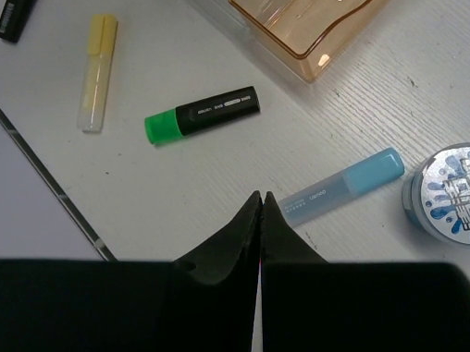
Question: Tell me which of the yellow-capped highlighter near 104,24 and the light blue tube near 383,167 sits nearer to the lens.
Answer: The light blue tube is in front.

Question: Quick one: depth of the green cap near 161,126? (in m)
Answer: It's roughly 0.32 metres from the lens.

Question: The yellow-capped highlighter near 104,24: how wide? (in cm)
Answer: About 2 centimetres, judging by the image.

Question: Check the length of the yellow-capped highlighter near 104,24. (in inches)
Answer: My estimate is 5 inches.

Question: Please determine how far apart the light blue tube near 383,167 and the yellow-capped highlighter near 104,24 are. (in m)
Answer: Around 0.30 metres.

